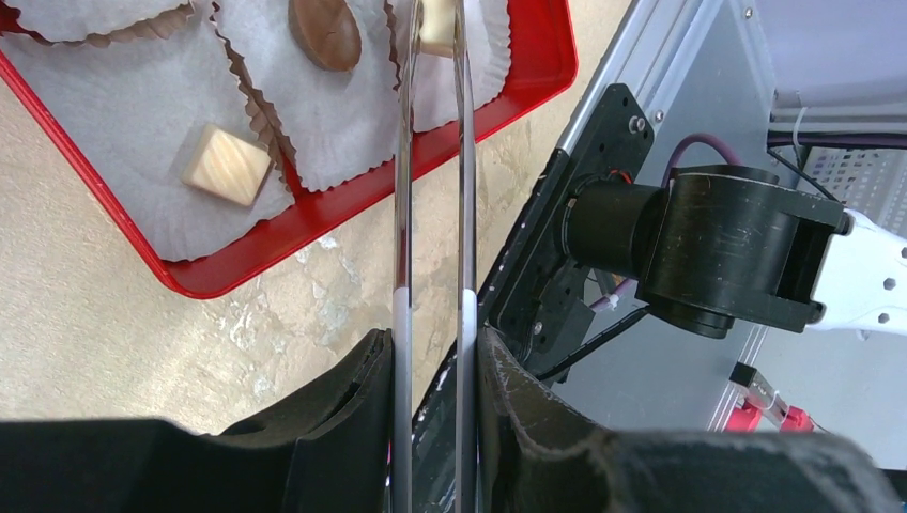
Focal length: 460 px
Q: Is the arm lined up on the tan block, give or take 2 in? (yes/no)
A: No
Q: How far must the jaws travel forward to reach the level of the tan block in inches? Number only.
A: 2.5
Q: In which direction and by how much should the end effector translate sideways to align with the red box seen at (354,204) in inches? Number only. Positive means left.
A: 1.3
